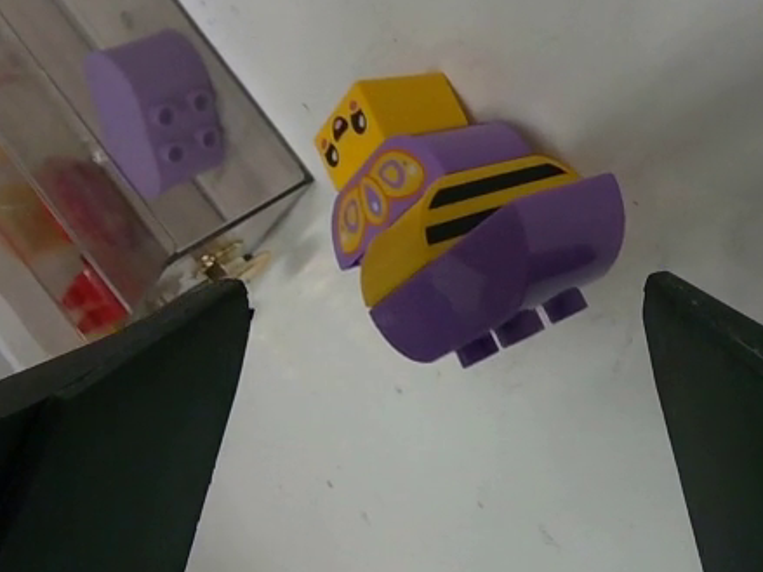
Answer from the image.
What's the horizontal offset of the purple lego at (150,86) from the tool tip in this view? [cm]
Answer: 11.4cm to the left
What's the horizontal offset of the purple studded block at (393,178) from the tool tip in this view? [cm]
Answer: 1.4cm to the left
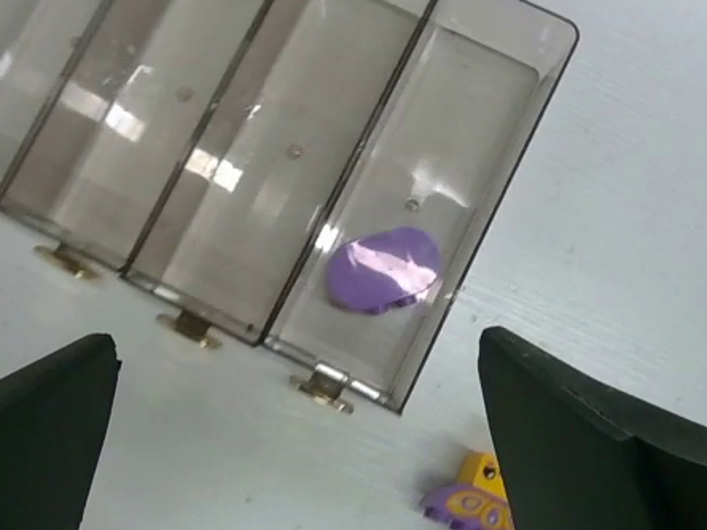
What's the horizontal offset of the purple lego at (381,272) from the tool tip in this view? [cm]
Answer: 4.0cm to the right
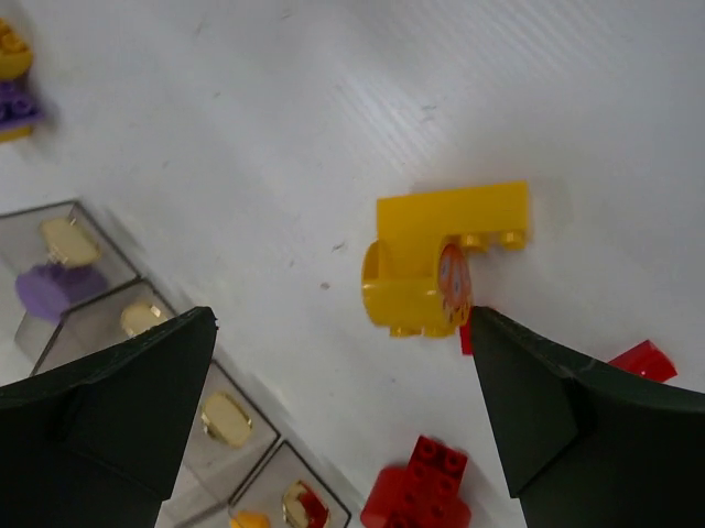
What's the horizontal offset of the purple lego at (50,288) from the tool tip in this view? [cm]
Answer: 22.1cm to the left
